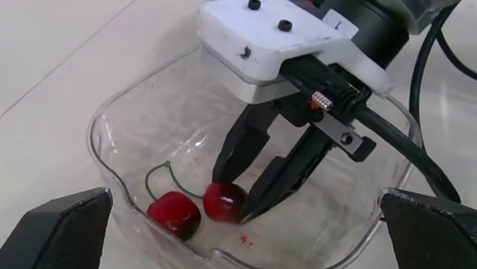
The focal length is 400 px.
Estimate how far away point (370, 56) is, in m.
0.19
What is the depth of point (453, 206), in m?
0.08
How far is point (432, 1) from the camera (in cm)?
17.4
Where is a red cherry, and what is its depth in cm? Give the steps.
Position in the image: (172, 211)
Edge pixels: (157, 199), (197, 227)
Size in the image = √((197 − 157)² + (227 − 199)²) = 49 px
Actual size ≈ 3.0 cm
Depth = focal length × actual size / size in the image = 400 × 3.0 / 49 = 24.5 cm
